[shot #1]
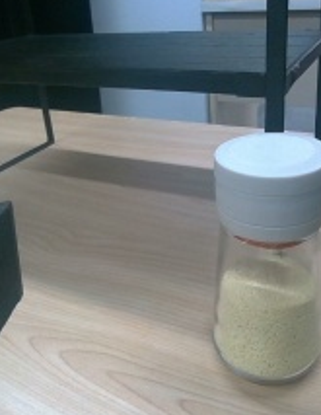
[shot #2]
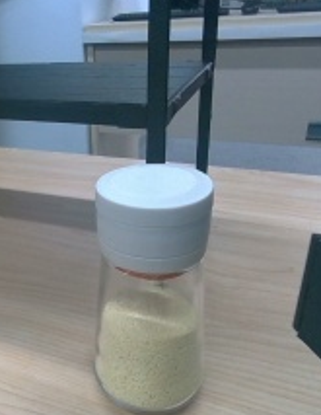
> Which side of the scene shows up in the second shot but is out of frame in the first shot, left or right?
Right.
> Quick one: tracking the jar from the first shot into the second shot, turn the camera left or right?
Left.
